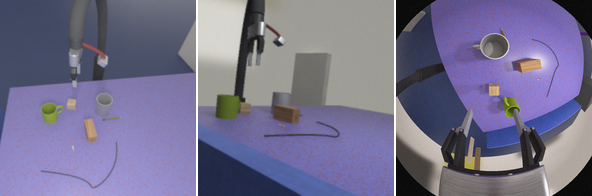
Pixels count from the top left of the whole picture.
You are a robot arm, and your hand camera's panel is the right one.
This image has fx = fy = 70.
Q: The mug seen at (493, 46) closer than 3.9 inches to the lens? (Y/N)
A: N
Q: If I'm looking through this camera, how far away is the block seen at (528, 65) (inches)? Reply in plain English.
A: The range from the camera to the block seen at (528, 65) is 9.0 inches.
Q: Can you measure the spot at pixel (498, 66) to the mug seen at (493, 46) (inches)? Reply in plain English.
A: Measured in 3D, the distance from the spot at pixel (498, 66) to the mug seen at (493, 46) is 3.6 inches.
Q: Quick one: depth of the cube seen at (494, 89) (inches)? Reply in plain English.
A: In camera coordinates, the cube seen at (494, 89) has a depth of 11.4 inches.
Q: At what distance from the camera does the spot at pixel (425, 96) appear (inches)? Reply in plain English.
A: Seen from the camera, the spot at pixel (425, 96) lies at a depth of 42.1 inches.
